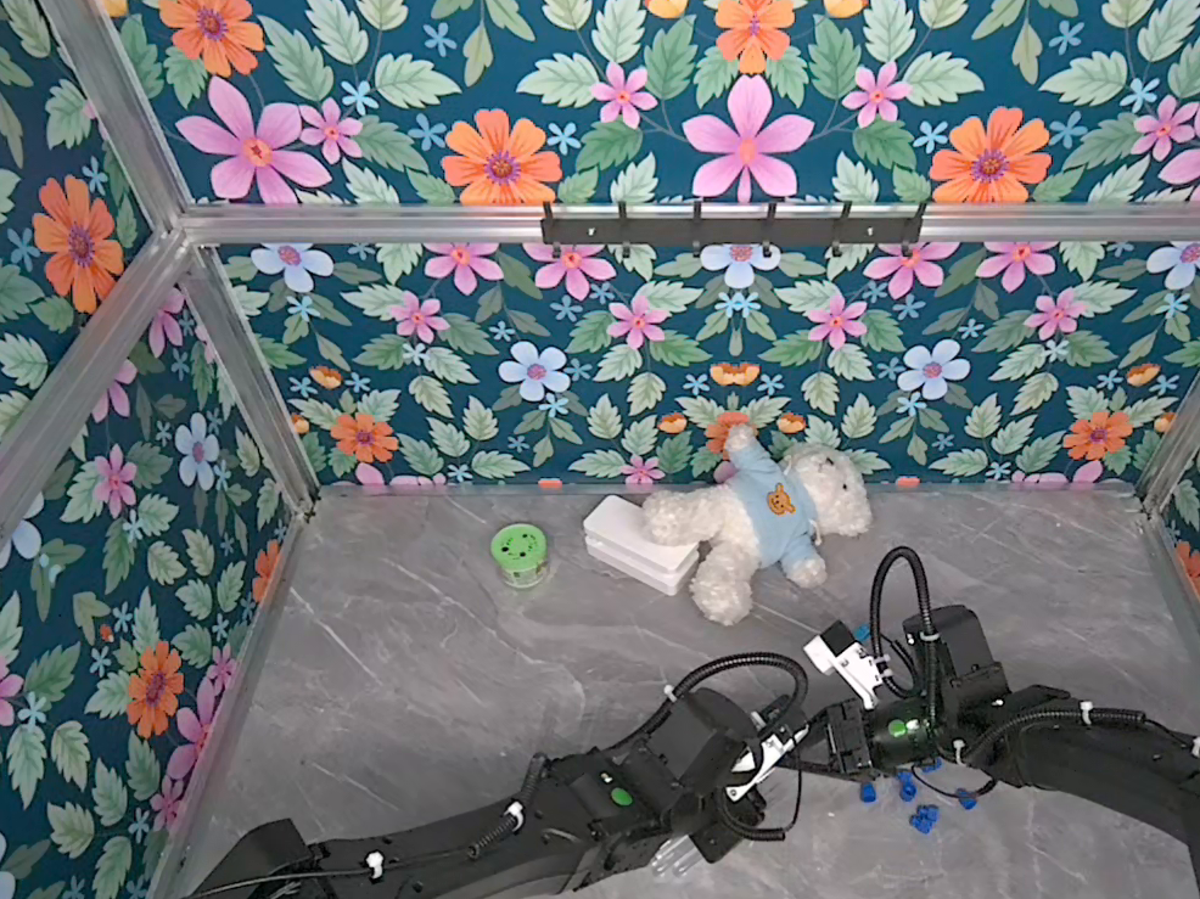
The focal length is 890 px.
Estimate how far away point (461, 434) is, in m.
1.193
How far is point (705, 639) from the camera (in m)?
1.069
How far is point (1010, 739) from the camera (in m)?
0.677
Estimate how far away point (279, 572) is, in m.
1.205
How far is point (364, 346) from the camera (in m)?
1.086
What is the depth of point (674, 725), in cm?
65.4
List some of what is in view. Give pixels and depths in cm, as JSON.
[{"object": "green lidded small jar", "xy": [521, 554], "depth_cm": 110.2}, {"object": "white box", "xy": [617, 535], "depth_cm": 111.8}, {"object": "white teddy bear blue hoodie", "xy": [777, 511], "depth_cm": 109.5}]
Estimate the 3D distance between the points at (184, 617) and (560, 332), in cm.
54.5
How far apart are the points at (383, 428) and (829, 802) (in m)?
0.742
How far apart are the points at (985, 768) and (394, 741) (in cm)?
63.1
